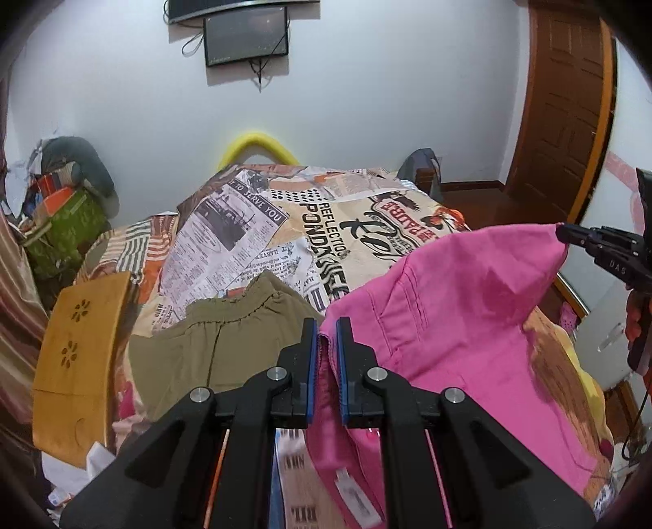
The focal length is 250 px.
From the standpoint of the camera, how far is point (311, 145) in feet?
4.323

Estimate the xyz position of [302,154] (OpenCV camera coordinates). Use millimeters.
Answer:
(-142, -622, 1336)

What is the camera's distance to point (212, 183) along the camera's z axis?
1.961 feet

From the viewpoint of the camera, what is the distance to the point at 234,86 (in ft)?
3.176

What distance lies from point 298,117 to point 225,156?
0.444 metres

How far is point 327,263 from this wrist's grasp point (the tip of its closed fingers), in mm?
278

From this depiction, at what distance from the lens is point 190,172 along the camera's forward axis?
118.6 centimetres

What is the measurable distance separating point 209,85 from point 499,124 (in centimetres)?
214.5

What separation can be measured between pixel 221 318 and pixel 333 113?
1268 millimetres

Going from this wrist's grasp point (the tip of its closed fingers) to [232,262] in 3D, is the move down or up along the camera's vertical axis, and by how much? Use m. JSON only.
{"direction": "up", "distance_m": 0.034}

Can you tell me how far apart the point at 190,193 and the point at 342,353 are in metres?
1.485

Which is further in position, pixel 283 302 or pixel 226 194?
pixel 226 194

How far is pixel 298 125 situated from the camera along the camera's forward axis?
1.215 m

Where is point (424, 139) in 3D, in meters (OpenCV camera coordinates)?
(0.661, -0.841, 1.477)

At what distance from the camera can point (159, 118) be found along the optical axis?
921mm

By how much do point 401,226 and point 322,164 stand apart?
1049 mm

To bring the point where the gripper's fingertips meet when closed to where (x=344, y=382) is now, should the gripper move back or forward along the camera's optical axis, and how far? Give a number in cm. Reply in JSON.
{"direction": "back", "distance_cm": 5.3}

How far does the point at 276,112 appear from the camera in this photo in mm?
1133

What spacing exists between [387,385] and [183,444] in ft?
0.211

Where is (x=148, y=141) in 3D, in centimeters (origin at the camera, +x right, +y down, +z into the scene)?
(-96.5, -65.2, 97.1)

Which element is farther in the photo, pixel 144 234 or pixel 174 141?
pixel 174 141

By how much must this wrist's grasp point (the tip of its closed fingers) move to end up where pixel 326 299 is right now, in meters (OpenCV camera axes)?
(-0.002, 0.019, 0.233)

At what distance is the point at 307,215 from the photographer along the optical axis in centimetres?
55.1

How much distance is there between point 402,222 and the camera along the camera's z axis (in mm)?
528

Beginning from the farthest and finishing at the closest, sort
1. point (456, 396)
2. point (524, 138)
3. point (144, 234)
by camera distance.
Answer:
point (524, 138) → point (144, 234) → point (456, 396)

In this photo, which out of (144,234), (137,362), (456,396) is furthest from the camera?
(144,234)

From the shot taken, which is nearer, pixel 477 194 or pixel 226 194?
pixel 226 194
